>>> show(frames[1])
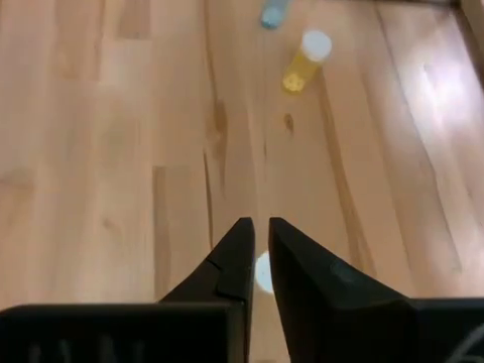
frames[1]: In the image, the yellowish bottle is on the right.
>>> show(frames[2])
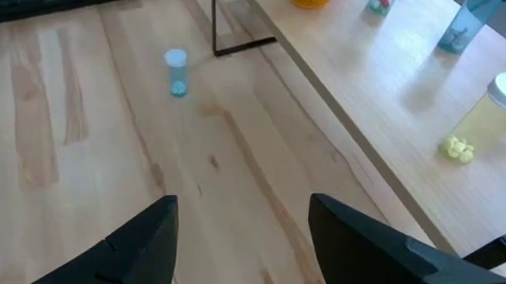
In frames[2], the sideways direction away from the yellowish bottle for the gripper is left.
